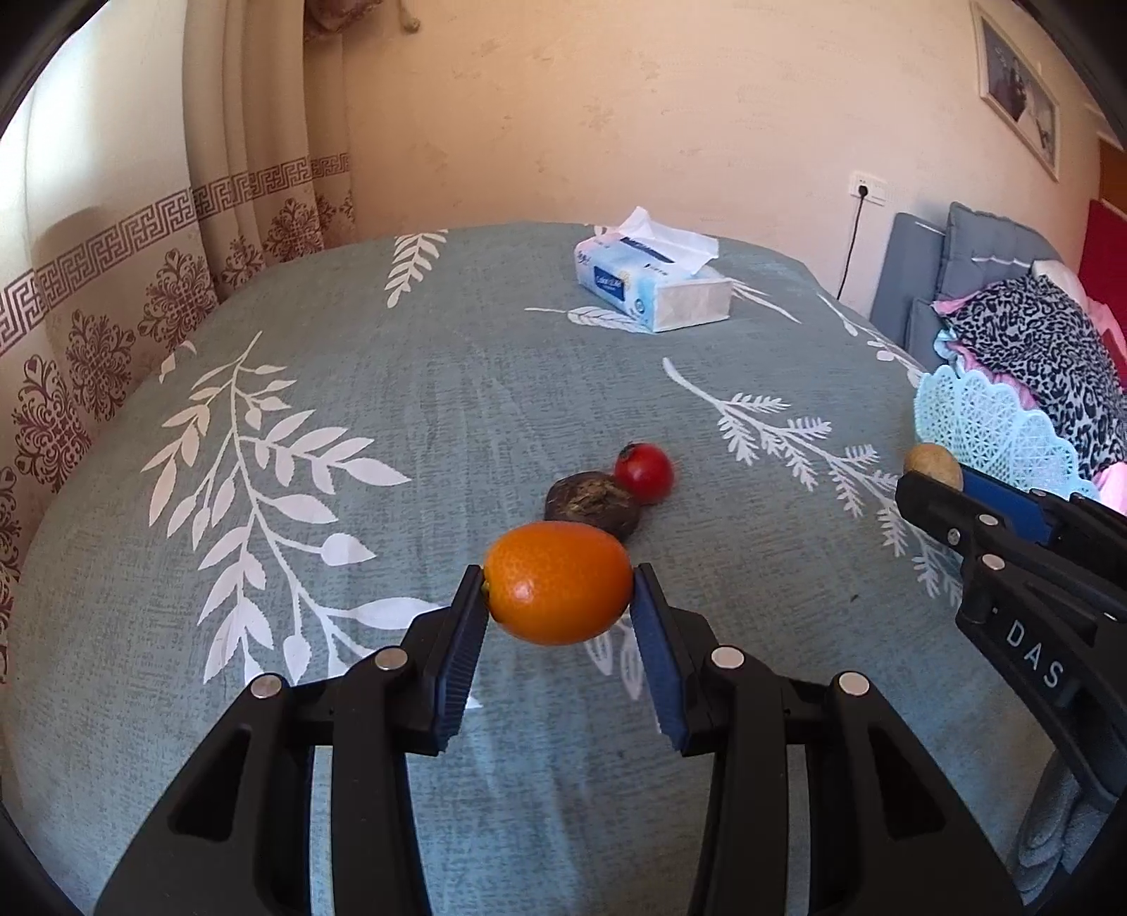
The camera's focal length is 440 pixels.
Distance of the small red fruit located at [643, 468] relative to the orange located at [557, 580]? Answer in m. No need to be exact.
Somewhere around 0.11 m.

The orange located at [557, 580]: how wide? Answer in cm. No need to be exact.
Probably around 4 cm.

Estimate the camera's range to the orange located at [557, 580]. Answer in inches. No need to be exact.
4 in or so.

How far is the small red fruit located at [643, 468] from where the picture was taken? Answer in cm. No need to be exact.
The small red fruit located at [643, 468] sits about 20 cm away.

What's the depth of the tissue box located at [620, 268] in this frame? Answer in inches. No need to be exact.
It's 13 in away.

